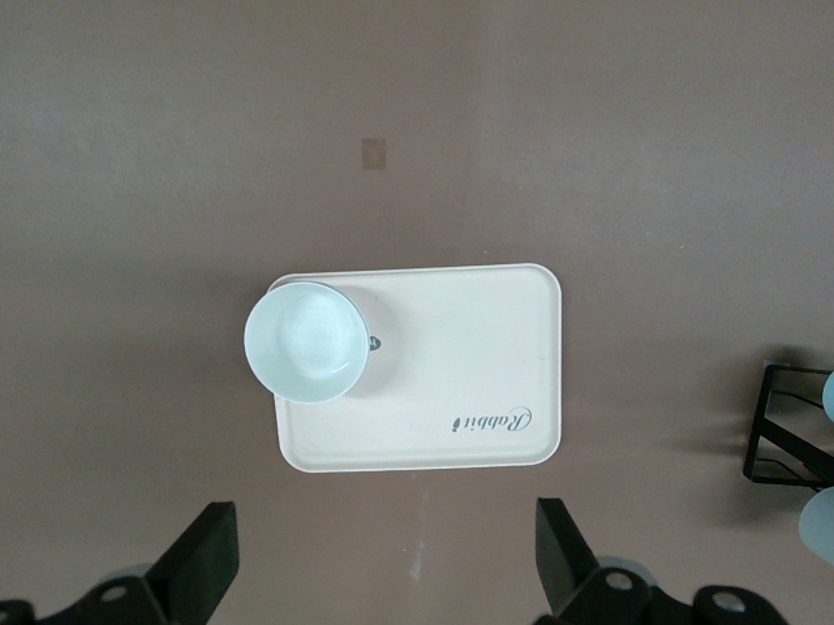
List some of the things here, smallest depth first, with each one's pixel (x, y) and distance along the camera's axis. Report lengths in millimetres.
light blue cup: [305, 341]; 521 mm
white rectangular tray: [464, 371]; 539 mm

